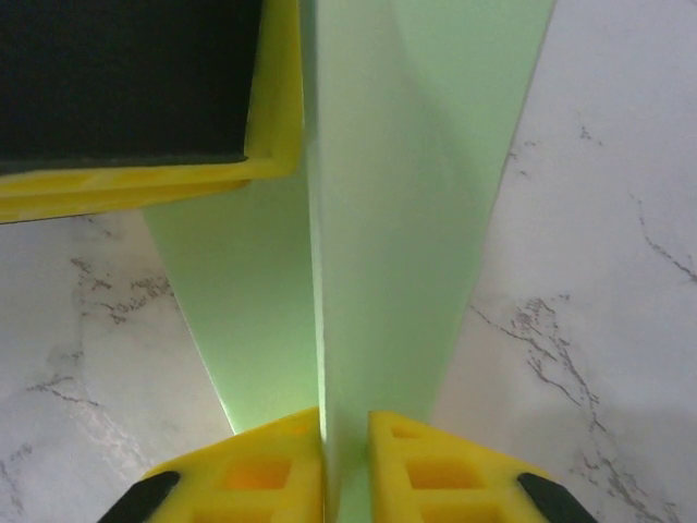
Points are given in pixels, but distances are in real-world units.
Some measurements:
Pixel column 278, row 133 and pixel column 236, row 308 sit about 0.05m from each other.
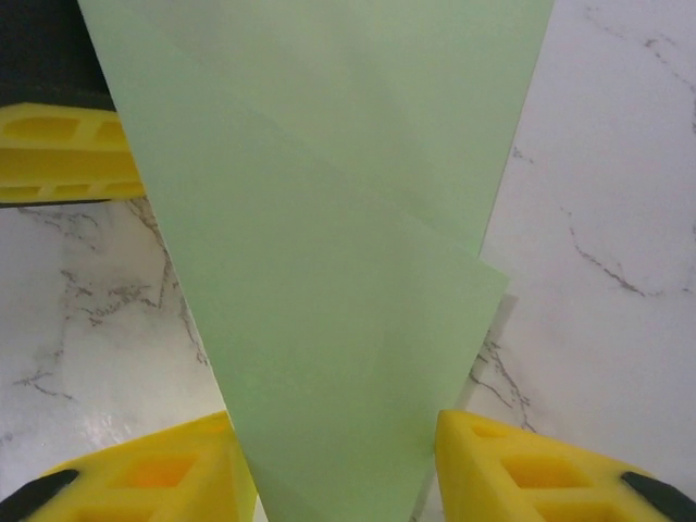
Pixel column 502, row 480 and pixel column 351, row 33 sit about 0.12m from each other.
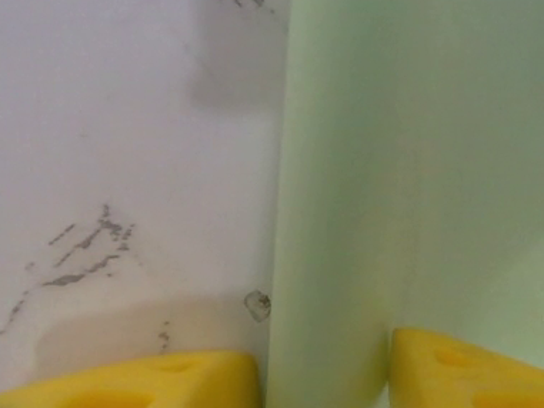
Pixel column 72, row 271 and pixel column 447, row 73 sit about 0.06m from each other.
